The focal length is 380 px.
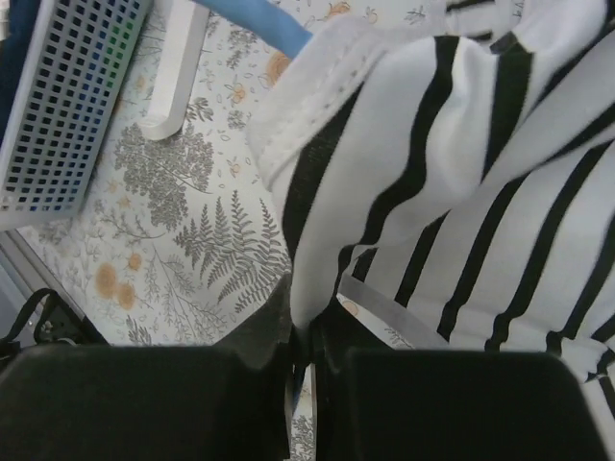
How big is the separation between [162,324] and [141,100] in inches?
9.34

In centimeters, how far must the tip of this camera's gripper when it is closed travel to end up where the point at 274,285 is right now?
15.9

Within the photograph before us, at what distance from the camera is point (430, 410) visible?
1.21 inches

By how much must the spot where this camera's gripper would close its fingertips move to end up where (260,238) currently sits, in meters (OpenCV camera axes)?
(-0.038, -0.016, 0.165)

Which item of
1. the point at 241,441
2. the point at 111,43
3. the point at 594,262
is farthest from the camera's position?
the point at 111,43

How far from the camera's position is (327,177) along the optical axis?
8.0 cm

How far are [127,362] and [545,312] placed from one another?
0.705 feet

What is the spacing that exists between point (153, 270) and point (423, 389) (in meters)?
0.387

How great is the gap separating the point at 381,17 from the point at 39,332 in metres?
0.523

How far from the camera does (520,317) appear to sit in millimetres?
200

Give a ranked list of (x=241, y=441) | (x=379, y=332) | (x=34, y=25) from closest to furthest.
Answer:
(x=241, y=441) → (x=379, y=332) → (x=34, y=25)

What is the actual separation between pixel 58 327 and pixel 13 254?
0.175m

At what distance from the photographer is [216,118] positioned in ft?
1.132

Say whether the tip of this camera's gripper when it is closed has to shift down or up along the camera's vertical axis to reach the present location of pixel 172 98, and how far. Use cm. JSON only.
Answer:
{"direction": "up", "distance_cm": 14.6}

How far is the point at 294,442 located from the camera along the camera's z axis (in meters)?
0.289

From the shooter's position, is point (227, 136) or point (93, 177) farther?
point (93, 177)

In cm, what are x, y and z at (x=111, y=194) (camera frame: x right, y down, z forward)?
(-22.0, -4.5, 42.2)

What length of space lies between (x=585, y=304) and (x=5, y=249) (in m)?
0.698

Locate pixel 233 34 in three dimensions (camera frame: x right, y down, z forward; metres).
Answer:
(-0.067, -0.182, 0.339)

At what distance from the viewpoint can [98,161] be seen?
1.438ft

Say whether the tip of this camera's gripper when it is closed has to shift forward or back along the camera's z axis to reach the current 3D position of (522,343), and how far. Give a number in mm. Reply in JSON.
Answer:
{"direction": "forward", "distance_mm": 53}

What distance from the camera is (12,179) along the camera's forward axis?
351 mm

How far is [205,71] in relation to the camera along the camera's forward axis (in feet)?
1.166

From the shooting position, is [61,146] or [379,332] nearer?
[379,332]

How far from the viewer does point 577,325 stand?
19.2 cm

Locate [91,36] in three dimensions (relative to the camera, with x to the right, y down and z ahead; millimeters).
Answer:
(-203, -186, 351)
